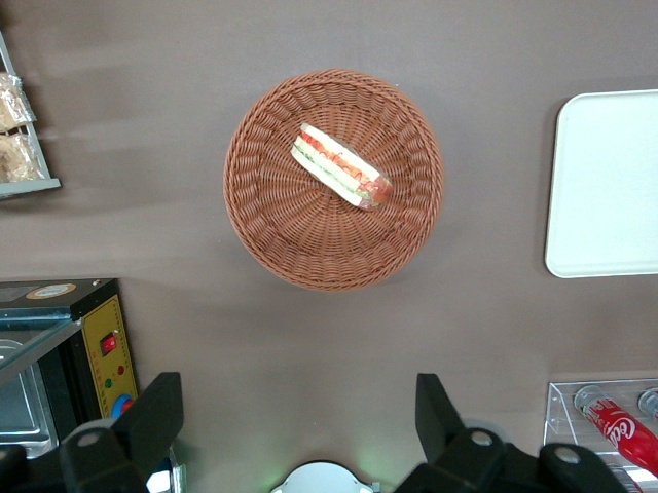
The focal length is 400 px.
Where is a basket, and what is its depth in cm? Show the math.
Location: (268, 206)
Endpoints: (333, 69), (333, 290)
Span in pixels = 290 − 69 = 221 px
Actual span ≈ 29.3 cm
Distance from the camera = focal length × actual span ÷ span in pixels = 400 × 29.3 ÷ 221 = 53.0 cm
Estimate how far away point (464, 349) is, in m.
0.651
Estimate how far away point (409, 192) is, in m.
0.577
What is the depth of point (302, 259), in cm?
59.2
